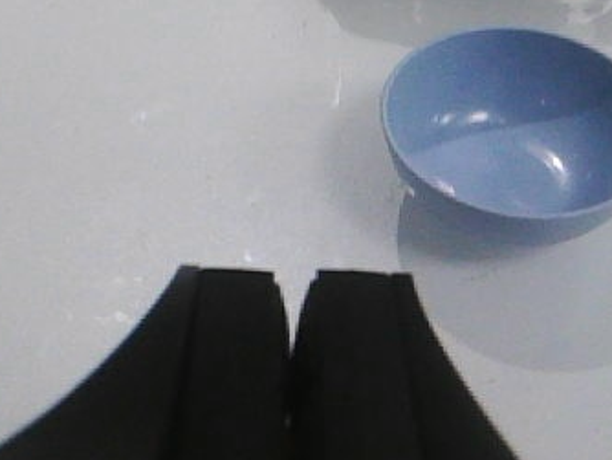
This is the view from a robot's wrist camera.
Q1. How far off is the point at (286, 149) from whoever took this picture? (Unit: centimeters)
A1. 50.9 cm

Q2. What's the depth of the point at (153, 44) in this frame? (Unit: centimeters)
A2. 56.8 cm

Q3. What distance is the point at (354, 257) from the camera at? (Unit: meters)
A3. 0.462 m

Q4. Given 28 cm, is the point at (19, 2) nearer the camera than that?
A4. no

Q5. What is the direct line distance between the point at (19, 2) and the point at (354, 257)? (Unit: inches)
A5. 12.2 in

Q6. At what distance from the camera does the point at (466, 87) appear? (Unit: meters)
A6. 0.495 m

